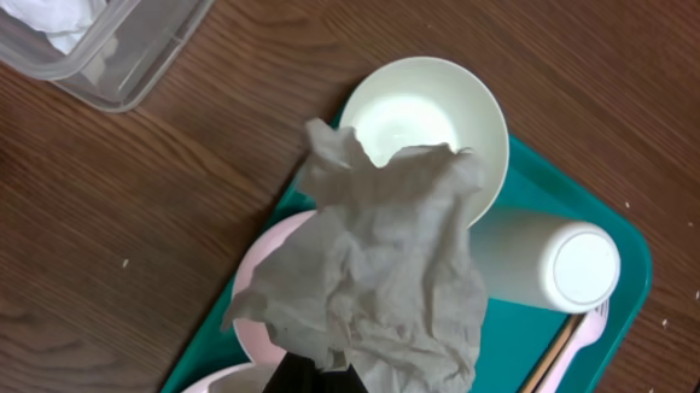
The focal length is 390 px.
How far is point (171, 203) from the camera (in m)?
0.278
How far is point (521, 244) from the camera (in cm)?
25.0
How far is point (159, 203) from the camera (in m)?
0.277
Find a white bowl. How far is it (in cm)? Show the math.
Position in the image: (421, 103)
Edge pixels: (364, 82), (506, 169)
Apparent span = sqrt((506 - 364)**2 + (169 - 82)**2) = 167 px
True span ~ 11.3 cm
Depth = focal length * true span / apparent span = 390 * 11.3 / 167 = 26.4 cm
